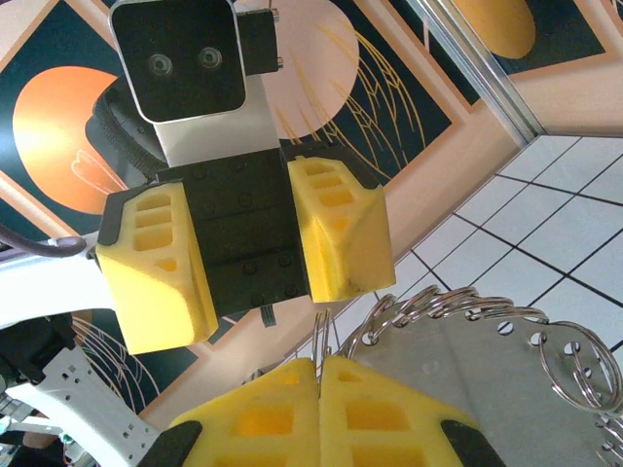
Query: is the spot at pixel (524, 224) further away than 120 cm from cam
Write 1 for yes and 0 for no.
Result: 0
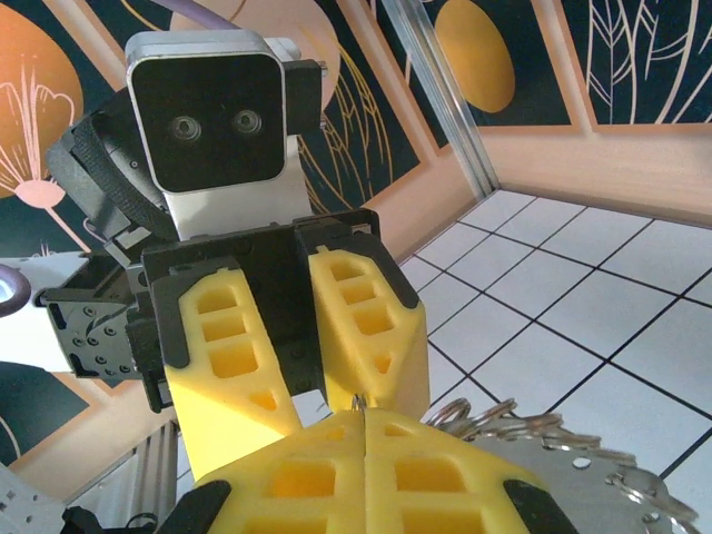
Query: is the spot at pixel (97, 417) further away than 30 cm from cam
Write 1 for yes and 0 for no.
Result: 1
